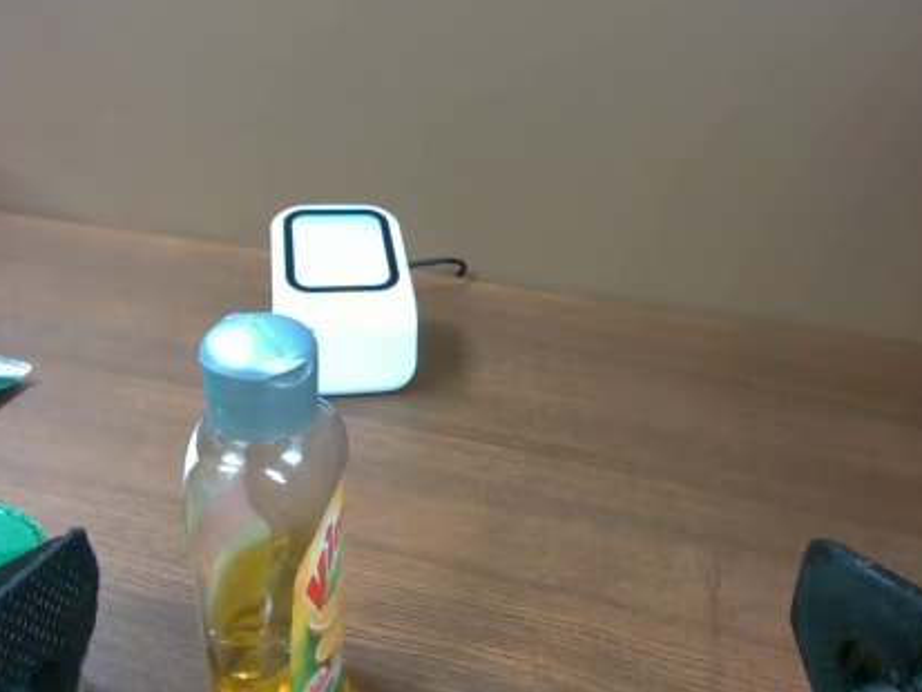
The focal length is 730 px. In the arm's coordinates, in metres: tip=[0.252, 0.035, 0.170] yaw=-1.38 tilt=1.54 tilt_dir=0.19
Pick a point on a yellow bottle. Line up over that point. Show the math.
Yellow bottle: pixel (271, 512)
Where the gripper would land: below the picture
Error right in the picture: about -0.043 m
Error up in the picture: about 0.083 m
Picture right, in the arm's axes = (cos(yaw), sin(yaw)) = (cos(-1.38), sin(-1.38)) = (0.190, -0.982)
Picture up, in the arm's axes = (-sin(yaw), cos(yaw)) = (0.982, 0.190)
Move = error right * picture right + error up * picture up = -0.043 * (0.190, -0.982) + 0.083 * (0.982, 0.190) = (0.073, 0.058) m
Target = tip + move = (0.252, 0.035) + (0.073, 0.058) = (0.325, 0.093) m
Distance to move = sqrt(0.073^2 + 0.058^2) = 0.093 m
Lined up to begin with (within 0.02 m)? 0.093 >= 0.02, so no
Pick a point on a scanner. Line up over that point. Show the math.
Scanner: pixel (342, 327)
Where the gripper would land: below the picture
Error right in the picture: about -0.056 m
Error up in the picture: about 0.323 m
Picture right, in the arm's axes = (cos(yaw), sin(yaw)) = (cos(-1.38), sin(-1.38)) = (0.190, -0.982)
Picture up, in the arm's axes = (-sin(yaw), cos(yaw)) = (0.982, 0.190)
Move = error right * picture right + error up * picture up = -0.056 * (0.190, -0.982) + 0.323 * (0.982, 0.190) = (0.307, 0.116) m
Target = tip + move = (0.252, 0.035) + (0.307, 0.116) = (0.559, 0.151) m
Distance to move = sqrt(0.307^2 + 0.116^2) = 0.328 m
Lined up to begin with (within 0.02 m)? 0.328 >= 0.02, so no
